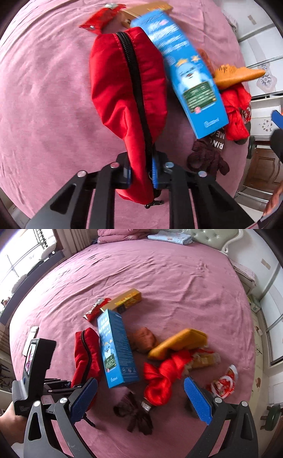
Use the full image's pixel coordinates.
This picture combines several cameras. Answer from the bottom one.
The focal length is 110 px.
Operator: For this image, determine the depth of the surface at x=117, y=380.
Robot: 16.7 cm
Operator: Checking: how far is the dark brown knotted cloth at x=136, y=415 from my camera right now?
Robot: 17.2 cm
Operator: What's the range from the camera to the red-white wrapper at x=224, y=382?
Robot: 18.5 cm
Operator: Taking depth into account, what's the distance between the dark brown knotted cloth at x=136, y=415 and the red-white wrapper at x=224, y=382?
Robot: 20.8 cm
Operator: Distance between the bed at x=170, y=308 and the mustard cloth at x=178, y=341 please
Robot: 18.4 cm
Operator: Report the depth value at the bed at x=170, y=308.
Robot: 30.2 cm
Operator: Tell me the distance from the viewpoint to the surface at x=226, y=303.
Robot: 30.6 cm
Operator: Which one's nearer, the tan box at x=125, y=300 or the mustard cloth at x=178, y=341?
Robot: the mustard cloth
